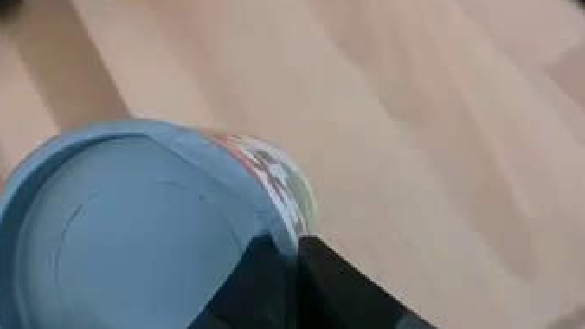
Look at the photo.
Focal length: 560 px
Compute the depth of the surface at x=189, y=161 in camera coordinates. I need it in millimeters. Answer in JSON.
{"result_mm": 108}
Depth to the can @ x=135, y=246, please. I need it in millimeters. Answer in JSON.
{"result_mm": 117}
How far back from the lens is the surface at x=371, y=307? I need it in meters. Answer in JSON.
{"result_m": 0.077}
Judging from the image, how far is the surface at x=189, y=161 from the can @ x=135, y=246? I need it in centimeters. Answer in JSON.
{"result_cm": 2.4}
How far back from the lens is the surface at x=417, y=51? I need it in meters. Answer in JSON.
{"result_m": 0.323}
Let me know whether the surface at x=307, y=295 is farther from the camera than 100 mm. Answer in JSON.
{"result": false}
